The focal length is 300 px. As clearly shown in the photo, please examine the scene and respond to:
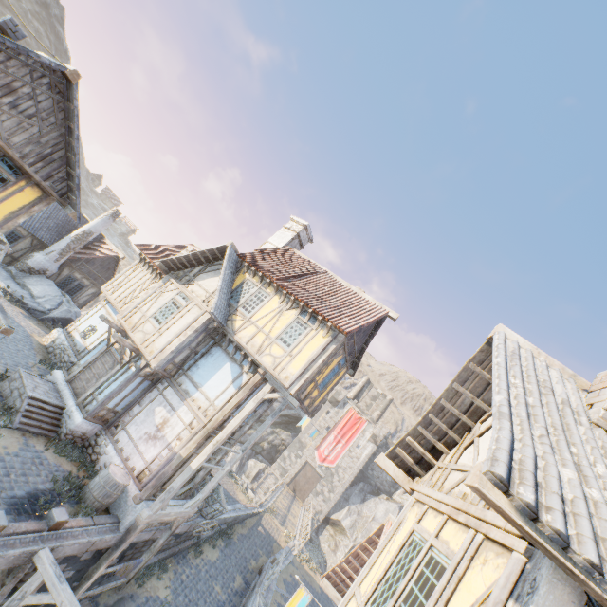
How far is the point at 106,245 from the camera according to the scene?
24844 mm

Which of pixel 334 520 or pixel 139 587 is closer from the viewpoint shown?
pixel 139 587

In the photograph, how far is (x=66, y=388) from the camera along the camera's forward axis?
484 inches

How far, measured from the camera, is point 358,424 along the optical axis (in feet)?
141

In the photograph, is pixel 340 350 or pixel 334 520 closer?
pixel 340 350

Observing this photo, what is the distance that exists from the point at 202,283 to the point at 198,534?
1212 centimetres

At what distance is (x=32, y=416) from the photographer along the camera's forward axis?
10.4 meters

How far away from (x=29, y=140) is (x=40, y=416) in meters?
9.20

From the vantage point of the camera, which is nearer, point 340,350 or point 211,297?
point 340,350

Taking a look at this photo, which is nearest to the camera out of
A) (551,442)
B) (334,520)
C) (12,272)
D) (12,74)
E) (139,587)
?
(551,442)

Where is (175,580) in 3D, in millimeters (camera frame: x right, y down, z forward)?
(-5655, 12297, 13453)

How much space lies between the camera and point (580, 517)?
97.8 inches

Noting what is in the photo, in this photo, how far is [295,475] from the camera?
135ft

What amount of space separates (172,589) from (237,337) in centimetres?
1122

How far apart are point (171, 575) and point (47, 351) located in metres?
12.5

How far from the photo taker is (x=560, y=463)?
3.07 metres

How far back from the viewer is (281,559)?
15477 millimetres

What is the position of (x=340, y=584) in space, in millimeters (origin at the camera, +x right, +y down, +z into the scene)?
(1183, 9114, 9836)

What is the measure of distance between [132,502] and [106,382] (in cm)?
457

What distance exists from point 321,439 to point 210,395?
34668mm

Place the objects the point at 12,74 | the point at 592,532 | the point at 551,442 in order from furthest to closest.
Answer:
the point at 12,74, the point at 551,442, the point at 592,532

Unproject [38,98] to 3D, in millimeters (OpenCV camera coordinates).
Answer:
(-8066, -6248, 9234)

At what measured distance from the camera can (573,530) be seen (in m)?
2.38
